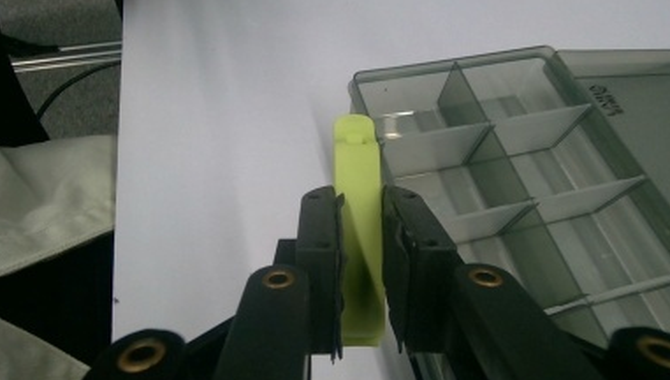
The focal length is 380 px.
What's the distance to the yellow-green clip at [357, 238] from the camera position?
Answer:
9.0 cm.
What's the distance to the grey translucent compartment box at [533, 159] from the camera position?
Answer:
24.8 cm.
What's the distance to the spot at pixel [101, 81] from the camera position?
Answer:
109.6 cm.
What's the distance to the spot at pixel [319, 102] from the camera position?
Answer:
26.1 cm.
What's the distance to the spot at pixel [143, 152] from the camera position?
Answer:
23.4 cm.
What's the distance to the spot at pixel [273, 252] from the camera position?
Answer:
20.9 cm.
